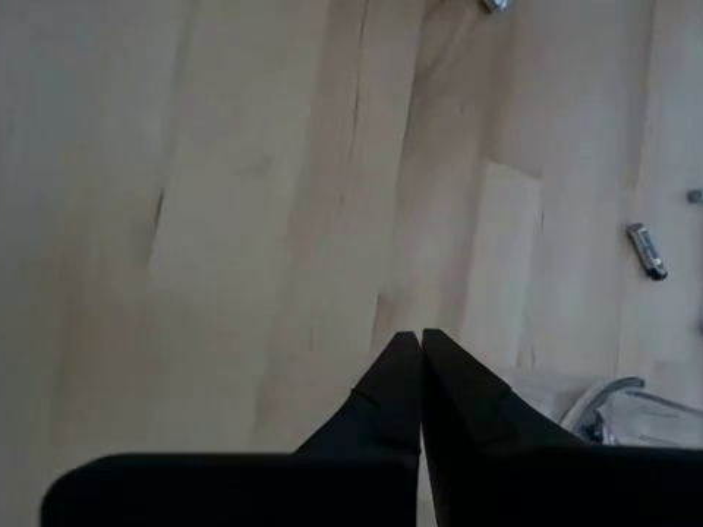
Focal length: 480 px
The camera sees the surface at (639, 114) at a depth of 30.4 cm.
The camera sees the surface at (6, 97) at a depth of 14.0 cm.
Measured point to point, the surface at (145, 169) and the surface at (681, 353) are 35.9 cm apart.
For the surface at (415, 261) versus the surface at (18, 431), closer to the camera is the surface at (18, 431).
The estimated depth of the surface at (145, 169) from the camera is 15.8 cm.
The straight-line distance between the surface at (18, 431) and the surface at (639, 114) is 36.0 cm.
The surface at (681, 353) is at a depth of 32.9 cm.
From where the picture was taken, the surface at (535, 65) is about 25.4 cm away.
